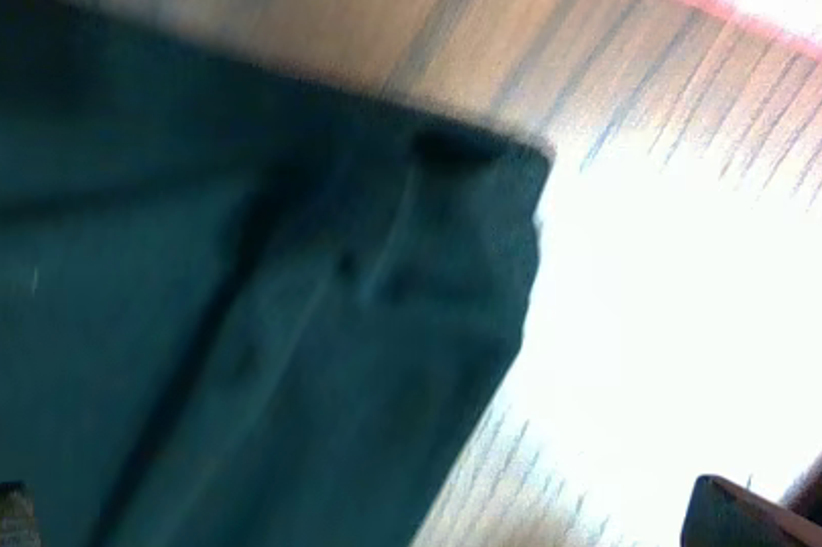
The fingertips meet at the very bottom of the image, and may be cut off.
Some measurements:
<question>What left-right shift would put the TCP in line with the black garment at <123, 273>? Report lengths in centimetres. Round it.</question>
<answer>6 to the left</answer>
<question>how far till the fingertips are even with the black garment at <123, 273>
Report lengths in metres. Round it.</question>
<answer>0.09</answer>
